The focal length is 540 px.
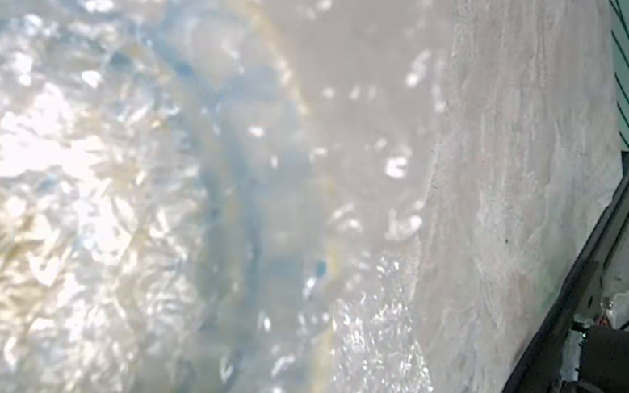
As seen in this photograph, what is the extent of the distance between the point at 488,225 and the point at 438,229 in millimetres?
64

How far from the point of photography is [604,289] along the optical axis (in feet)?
1.759

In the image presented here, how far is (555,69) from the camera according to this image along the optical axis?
442mm

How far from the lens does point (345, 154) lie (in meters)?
0.226

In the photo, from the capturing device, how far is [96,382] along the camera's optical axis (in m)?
0.134

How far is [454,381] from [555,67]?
252 millimetres

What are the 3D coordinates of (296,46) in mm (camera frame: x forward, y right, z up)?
(198, -8, 52)

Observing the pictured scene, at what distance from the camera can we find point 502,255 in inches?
14.24

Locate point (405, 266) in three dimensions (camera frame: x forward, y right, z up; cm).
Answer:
(26.8, 4.0, -3.0)

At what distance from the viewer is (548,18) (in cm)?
42.7

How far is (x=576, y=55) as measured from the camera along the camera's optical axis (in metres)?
0.493

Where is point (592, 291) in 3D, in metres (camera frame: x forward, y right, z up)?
(0.490, 0.221, -0.070)

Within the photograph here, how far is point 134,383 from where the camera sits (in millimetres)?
144

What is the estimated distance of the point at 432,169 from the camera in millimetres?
288
